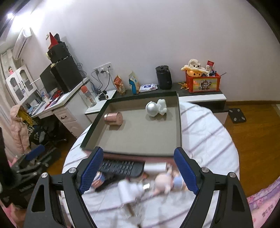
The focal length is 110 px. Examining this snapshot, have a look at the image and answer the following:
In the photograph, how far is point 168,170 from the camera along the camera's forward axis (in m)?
0.197

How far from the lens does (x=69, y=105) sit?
929mm

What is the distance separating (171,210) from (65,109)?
3.689ft

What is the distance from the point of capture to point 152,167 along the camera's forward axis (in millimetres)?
212

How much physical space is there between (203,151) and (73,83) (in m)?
1.286

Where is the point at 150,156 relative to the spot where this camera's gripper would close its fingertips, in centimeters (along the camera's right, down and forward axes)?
(2.6, 3.9, 8.5)

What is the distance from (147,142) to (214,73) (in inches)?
38.61

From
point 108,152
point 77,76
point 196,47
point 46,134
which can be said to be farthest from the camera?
point 46,134

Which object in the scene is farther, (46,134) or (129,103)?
(46,134)

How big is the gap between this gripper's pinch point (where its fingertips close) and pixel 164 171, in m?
0.111

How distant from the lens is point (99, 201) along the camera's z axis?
0.673 feet

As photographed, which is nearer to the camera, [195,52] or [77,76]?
[195,52]

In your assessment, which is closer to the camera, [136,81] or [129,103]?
[129,103]

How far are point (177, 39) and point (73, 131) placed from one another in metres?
1.538

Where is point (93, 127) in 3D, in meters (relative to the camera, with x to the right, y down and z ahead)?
(-0.153, 0.025, 0.347)

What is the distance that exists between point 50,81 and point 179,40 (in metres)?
1.756

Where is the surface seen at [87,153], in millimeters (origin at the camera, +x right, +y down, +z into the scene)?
(-153, 100, 293)

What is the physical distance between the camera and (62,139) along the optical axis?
156.2 centimetres

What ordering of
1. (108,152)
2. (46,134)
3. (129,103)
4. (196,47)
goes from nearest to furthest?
(108,152), (129,103), (196,47), (46,134)

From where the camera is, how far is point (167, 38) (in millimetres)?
782

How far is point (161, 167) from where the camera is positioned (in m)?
0.203

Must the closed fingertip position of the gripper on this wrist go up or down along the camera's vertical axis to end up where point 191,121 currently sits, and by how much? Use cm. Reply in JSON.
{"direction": "up", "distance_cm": 3.4}

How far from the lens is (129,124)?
373 mm

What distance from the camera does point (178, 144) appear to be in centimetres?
25.7

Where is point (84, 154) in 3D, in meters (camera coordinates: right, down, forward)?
(-0.185, 0.118, 0.330)

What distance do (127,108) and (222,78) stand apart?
119.9cm

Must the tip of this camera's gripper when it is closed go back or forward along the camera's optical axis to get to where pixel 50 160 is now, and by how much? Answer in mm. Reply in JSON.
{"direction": "back", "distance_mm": 18}
